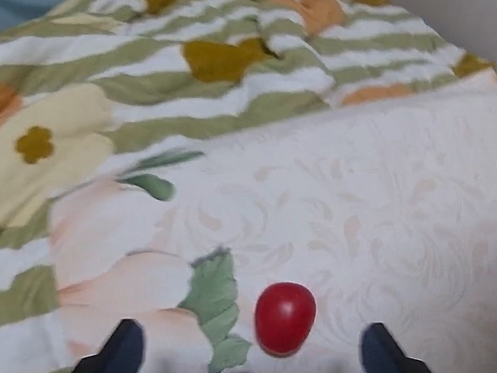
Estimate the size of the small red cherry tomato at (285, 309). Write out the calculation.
True size ~ 3.6 cm
Edge pixels: (285, 282), (285, 356)
Size in the image = 356 - 282 = 74 px
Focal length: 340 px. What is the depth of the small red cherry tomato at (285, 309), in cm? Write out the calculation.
Distance from the camera = focal length * true size / size in the image = 340 * 3.6 / 74 = 16.5 cm
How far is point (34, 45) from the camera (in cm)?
50.6
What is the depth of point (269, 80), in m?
0.501
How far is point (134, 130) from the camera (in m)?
0.498
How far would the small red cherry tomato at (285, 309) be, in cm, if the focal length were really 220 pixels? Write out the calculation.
Distance from the camera = focal length * true size / size in the image = 220 * 3.6 / 74 = 10.7 cm
